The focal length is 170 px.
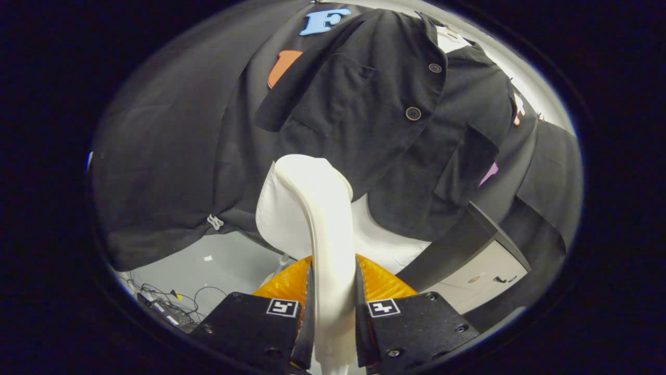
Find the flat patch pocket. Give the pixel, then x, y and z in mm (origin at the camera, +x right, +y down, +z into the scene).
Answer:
[333,88], at (-6, -168, 193)

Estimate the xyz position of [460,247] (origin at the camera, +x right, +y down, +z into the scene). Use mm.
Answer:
(227, 112, 238)

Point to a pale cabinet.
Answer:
[478,276]

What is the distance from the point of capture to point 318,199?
12.9cm

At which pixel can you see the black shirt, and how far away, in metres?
[364,109], 0.204 metres

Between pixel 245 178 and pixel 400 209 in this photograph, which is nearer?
pixel 400 209

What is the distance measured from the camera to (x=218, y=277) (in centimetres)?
77.3

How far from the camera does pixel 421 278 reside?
28.8cm

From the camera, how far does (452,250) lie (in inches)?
10.01

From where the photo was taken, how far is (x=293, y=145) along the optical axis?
22.7cm

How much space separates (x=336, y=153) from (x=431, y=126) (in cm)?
14.5

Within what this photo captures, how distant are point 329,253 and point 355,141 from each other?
0.168 meters

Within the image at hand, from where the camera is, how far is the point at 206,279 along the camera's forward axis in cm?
70.3

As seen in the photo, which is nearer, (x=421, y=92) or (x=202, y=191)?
(x=421, y=92)

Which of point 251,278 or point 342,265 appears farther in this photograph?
point 251,278

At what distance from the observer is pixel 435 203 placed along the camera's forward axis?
0.782 feet

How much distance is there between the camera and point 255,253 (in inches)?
43.67

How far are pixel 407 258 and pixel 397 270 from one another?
0.133 ft

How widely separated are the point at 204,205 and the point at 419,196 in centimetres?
122.6

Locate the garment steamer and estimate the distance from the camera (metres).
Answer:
[317, 208], 0.126 metres

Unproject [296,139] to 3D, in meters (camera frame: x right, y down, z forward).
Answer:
(-0.058, -0.089, 0.224)
